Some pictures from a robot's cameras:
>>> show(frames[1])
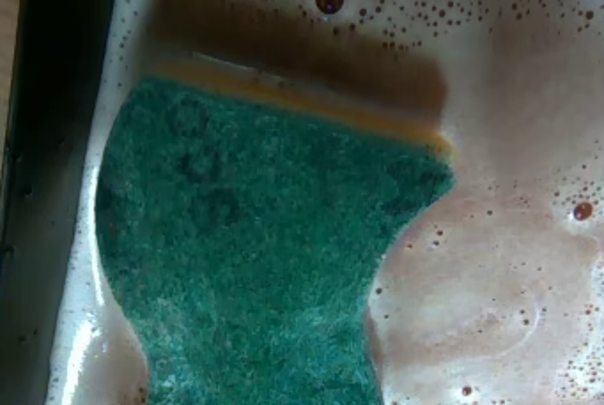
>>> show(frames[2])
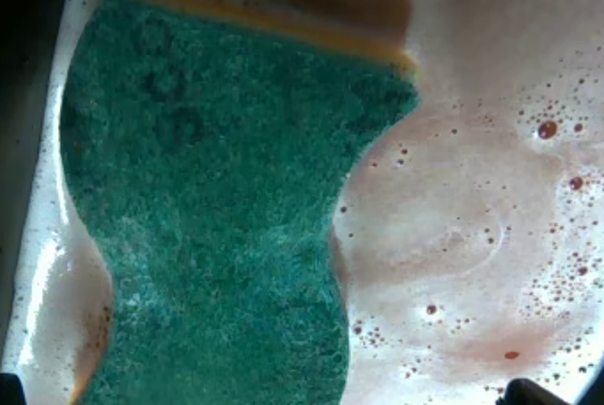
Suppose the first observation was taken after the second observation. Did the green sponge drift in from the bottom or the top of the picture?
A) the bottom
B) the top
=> B) the top
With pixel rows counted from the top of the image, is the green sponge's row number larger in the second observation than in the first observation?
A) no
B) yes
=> A) no
